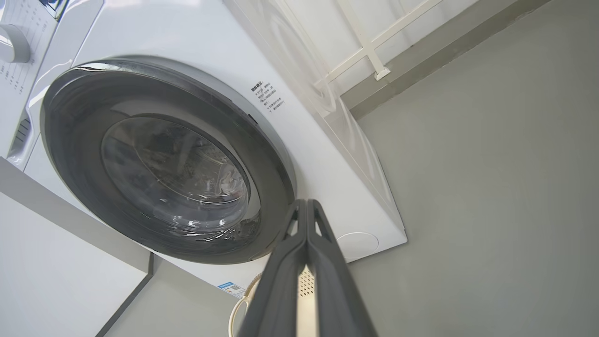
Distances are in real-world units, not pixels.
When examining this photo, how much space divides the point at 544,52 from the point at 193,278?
5.195ft

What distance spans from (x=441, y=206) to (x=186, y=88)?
22.79 inches

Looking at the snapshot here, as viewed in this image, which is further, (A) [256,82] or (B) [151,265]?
(B) [151,265]

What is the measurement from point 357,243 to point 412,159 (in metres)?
0.35

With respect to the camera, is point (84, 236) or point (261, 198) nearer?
point (261, 198)

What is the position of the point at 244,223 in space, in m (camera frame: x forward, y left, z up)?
(0.460, 0.111, -0.111)

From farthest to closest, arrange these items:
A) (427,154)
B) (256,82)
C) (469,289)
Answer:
(427,154)
(469,289)
(256,82)

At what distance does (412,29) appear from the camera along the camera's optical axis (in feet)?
3.31

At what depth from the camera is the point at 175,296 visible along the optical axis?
1073 millimetres

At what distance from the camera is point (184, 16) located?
279mm

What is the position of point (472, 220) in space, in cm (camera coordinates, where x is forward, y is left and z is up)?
(47.3, -36.5, -11.0)

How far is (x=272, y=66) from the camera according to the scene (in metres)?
0.31

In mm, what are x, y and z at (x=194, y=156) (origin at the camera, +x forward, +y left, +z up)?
(452, 209, 25)

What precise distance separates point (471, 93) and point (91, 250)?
2012 mm

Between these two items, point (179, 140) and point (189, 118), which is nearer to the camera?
point (189, 118)

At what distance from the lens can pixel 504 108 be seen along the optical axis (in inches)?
24.09

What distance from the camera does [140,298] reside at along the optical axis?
1322 mm

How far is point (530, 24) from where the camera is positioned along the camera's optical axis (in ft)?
2.55

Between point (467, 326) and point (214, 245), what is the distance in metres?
0.50

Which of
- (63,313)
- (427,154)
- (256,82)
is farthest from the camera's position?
(63,313)

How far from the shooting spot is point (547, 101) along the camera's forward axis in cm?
53.9

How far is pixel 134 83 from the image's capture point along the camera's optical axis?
0.953 feet

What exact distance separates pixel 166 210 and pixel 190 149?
0.19 meters
